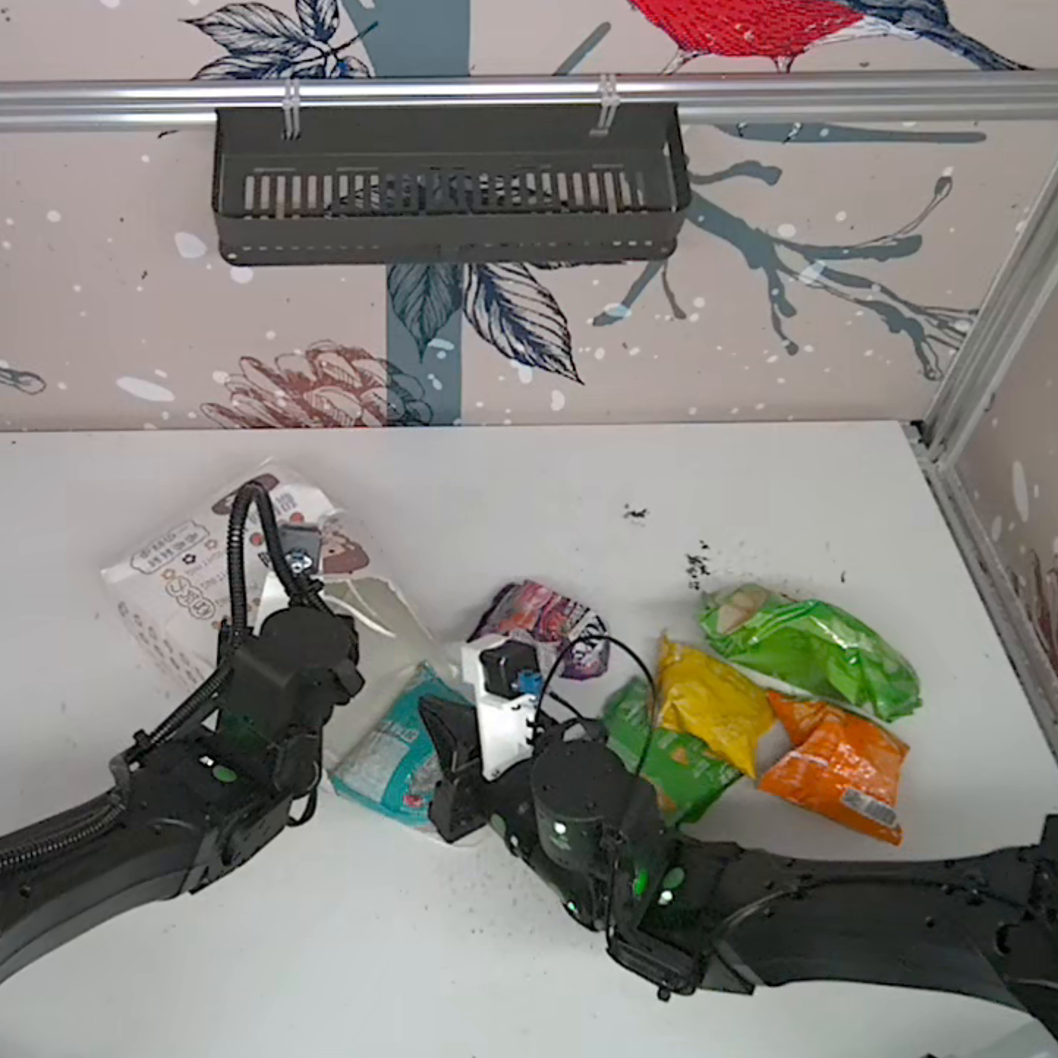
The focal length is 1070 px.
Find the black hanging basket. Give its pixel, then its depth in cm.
(349, 195), 107.0 cm
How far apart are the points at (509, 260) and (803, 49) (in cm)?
32.7
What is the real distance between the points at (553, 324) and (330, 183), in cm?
33.6
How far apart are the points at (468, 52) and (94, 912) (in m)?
0.773
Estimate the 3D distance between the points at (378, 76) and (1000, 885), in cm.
79.6
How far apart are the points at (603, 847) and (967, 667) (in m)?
0.606
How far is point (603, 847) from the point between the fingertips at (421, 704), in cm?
22.0
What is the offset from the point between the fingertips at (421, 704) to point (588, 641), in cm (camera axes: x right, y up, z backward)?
16.3, 2.9, -18.0
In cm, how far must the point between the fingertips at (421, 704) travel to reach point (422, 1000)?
24.6
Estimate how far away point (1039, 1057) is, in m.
0.540
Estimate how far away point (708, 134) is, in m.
0.998
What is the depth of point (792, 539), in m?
1.135
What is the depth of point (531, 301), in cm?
115.3
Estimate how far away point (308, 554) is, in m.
0.731
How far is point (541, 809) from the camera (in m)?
0.621
